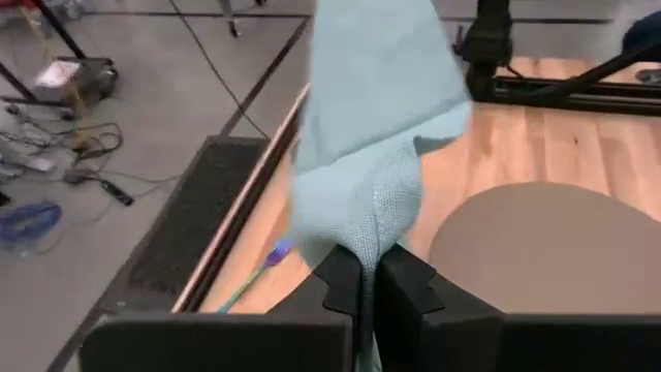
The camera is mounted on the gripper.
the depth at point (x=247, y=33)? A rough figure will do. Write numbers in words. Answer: nine feet
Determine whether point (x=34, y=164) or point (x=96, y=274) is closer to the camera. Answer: point (x=96, y=274)
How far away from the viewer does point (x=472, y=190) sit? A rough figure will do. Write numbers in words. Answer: two feet
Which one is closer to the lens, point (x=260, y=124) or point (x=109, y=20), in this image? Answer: point (x=260, y=124)
